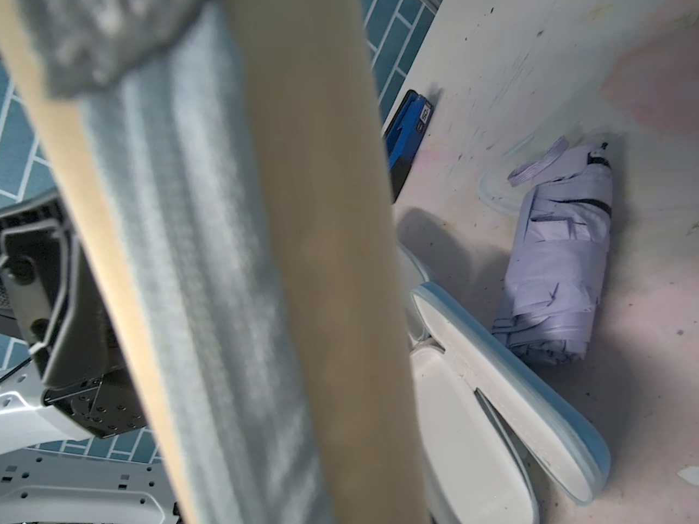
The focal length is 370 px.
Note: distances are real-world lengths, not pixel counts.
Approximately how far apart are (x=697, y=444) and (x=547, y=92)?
309 mm

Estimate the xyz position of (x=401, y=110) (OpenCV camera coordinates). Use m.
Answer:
(0.072, -0.195, 0.540)

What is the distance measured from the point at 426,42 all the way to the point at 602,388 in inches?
23.10

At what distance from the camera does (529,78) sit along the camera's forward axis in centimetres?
41.5

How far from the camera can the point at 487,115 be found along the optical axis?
445 millimetres

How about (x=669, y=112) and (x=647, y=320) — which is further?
(x=669, y=112)

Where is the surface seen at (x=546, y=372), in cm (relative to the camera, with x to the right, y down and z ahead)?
(14.6, 7.8, 27.5)

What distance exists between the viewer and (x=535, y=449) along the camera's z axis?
0.243 metres

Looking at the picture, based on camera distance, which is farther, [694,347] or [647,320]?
[647,320]

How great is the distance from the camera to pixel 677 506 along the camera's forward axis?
0.193m

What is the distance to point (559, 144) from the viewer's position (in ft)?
1.029

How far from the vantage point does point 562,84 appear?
0.374 metres

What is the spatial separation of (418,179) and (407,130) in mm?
69

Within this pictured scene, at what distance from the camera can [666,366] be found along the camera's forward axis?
22.2 centimetres

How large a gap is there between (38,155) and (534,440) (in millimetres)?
705

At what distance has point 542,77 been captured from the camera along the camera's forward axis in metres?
0.399

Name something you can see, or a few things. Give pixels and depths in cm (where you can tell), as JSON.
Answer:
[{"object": "tan sleeve", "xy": [312, 298]}, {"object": "stapler", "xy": [411, 124], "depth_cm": 53.0}]
